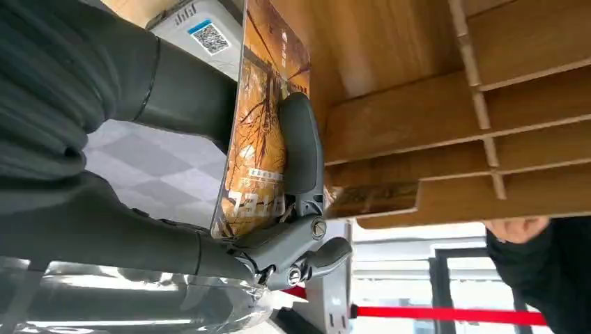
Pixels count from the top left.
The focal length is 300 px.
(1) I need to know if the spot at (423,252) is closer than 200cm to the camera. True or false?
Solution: false
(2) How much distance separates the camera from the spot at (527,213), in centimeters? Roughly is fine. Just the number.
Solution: 17
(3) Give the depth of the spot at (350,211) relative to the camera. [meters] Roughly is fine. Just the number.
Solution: 0.18
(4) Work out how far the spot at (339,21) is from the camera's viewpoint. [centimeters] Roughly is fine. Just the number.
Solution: 19
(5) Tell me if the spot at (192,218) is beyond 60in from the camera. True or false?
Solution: true
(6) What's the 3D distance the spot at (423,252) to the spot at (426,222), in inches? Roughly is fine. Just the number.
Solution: 134
